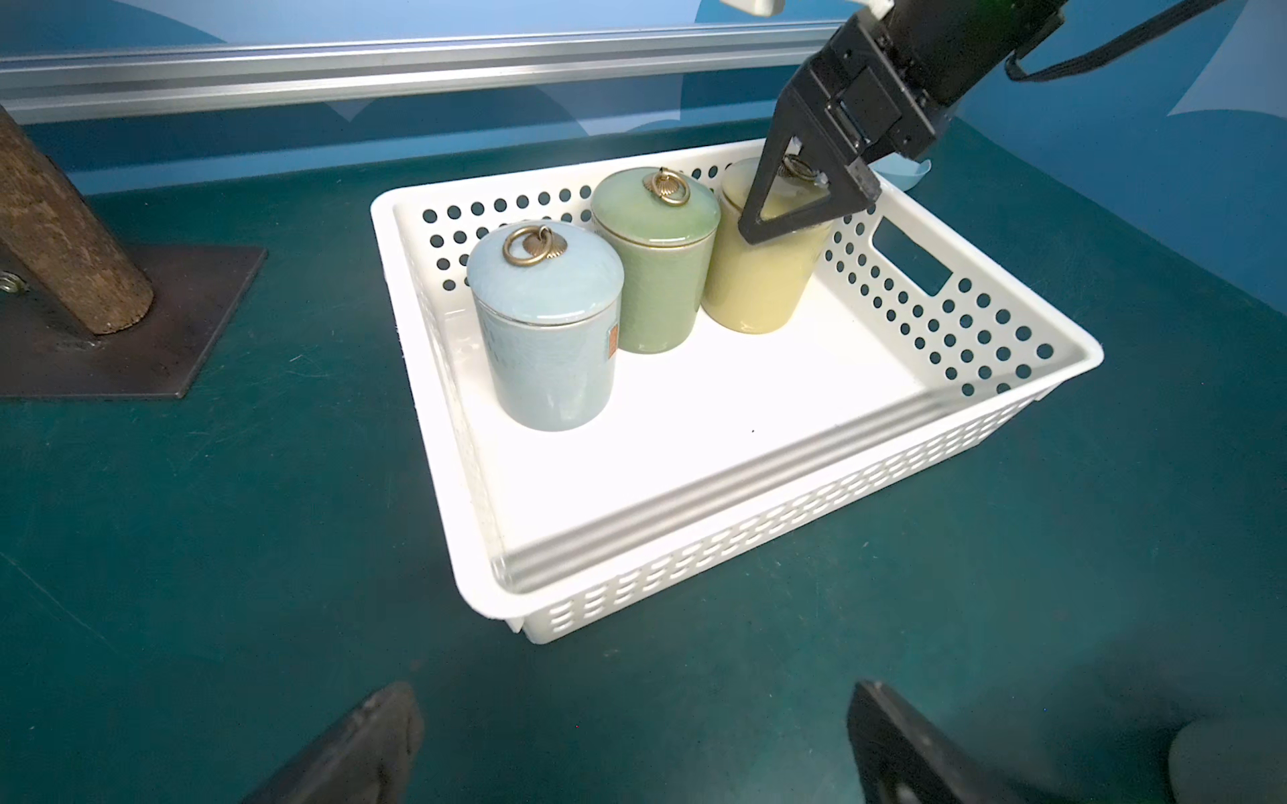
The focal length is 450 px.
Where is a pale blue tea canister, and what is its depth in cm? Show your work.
Position in the image: (547, 277)
Edges: (546, 221), (546, 430)
Size in pixels = 430 - 221 = 209 px
Physical size ≈ 10.6 cm
Distance = focal length * physical size / size in pixels = 450 * 10.6 / 209 = 22.8 cm
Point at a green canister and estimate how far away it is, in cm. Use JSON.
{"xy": [654, 210], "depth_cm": 25.0}
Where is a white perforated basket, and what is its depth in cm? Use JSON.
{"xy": [748, 431], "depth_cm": 28.4}
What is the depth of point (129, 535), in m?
0.222
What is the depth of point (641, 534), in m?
0.240
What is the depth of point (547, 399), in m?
0.250
